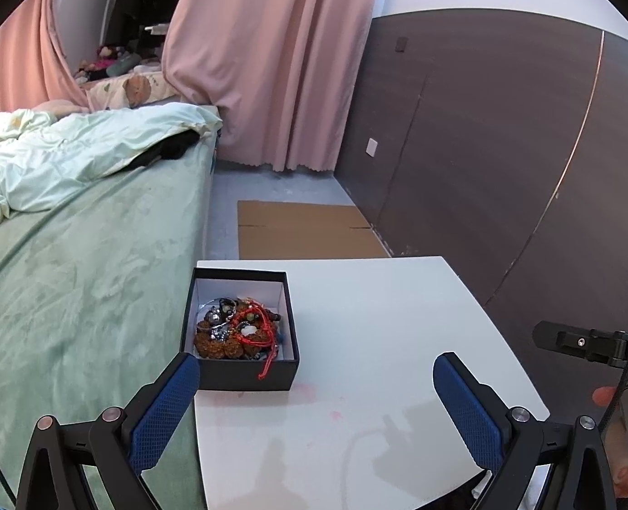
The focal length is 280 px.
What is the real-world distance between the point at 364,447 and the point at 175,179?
0.630m

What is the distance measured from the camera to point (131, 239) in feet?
1.263

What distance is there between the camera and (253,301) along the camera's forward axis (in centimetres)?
29.2

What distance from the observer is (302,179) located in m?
1.782

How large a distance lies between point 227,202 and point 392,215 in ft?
2.704

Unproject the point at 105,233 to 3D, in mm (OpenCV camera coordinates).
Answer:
(-356, -44, 382)

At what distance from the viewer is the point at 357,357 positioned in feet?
0.997

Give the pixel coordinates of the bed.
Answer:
(63, 274)

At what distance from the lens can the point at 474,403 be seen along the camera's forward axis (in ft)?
0.225

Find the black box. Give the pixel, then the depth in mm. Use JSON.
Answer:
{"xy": [240, 327], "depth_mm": 270}

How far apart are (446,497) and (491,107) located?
0.982m

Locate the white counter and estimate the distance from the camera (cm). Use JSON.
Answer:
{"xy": [385, 320], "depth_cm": 35.7}

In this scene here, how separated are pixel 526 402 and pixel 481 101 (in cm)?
89.0

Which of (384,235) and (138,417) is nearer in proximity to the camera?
(138,417)

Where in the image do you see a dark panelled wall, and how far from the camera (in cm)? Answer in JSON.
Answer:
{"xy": [494, 138], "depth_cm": 69.0}

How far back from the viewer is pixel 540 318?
21.75 inches

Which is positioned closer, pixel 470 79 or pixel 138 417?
pixel 138 417

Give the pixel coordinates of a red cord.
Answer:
[271,355]

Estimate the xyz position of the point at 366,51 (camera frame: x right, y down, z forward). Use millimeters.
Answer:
(320, -1266, 1371)

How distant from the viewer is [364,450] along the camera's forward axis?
0.214m

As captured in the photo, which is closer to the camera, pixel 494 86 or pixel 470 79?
pixel 494 86

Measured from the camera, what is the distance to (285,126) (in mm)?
1511
